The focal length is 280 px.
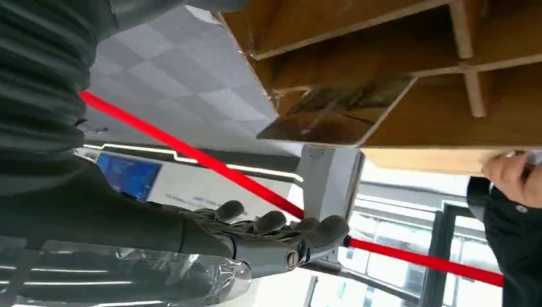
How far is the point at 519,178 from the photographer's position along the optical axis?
1.240 ft

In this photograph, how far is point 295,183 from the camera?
3341 millimetres

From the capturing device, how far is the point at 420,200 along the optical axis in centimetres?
317.0

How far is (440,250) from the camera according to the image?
3.057 metres

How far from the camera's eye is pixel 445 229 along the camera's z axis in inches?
122.47

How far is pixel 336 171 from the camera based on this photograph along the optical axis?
132.1 centimetres

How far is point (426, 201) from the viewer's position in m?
3.131
